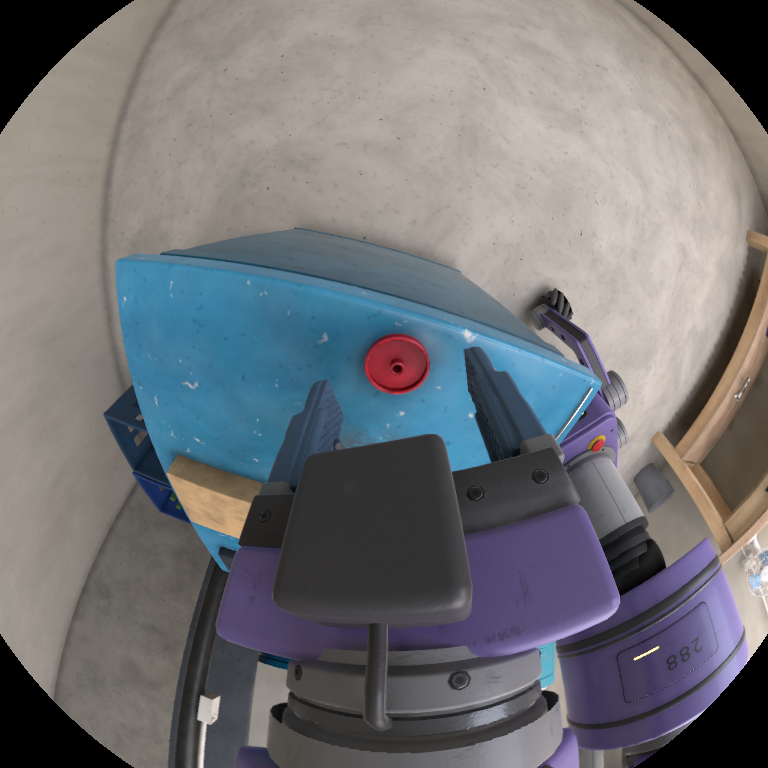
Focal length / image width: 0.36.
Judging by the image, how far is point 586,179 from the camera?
47.1 cm

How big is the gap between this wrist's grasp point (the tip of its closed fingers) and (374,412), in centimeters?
5.3

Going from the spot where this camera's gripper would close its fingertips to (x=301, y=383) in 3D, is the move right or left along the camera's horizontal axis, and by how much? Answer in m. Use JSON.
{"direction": "left", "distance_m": 0.068}

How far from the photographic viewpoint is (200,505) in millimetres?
245

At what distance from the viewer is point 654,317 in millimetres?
674

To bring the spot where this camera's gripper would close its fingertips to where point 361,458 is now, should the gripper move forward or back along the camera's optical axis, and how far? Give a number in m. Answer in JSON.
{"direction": "back", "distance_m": 0.104}

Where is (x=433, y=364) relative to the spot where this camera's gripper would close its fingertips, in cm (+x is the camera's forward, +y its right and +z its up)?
(2.3, 2.4, 1.3)

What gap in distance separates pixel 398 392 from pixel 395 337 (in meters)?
0.04

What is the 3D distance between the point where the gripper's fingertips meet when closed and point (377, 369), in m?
0.03

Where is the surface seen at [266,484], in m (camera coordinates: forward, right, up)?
(0.094, -0.045, -0.038)

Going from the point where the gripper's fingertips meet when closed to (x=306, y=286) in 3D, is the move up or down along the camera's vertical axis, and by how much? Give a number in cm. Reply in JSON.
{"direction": "up", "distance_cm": 5.9}

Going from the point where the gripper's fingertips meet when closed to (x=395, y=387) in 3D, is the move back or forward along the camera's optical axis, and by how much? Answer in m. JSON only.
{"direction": "forward", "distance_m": 0.031}

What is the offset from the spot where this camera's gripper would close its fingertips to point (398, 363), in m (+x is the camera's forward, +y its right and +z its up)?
(0.013, 0.000, 0.013)

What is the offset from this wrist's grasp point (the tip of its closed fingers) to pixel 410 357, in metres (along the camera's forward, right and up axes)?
(0.018, 0.008, 0.017)

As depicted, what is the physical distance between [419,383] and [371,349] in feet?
0.13

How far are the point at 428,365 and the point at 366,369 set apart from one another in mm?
40

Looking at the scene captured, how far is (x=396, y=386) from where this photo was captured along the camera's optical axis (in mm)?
189

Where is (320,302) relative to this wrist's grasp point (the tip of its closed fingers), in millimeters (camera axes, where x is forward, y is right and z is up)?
(0, -47, 49)

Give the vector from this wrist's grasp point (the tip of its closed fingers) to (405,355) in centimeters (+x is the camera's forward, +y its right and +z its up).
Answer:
(1.8, 0.5, 1.8)

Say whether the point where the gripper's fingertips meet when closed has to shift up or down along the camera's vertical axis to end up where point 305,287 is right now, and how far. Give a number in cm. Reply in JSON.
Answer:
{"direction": "up", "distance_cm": 5.8}
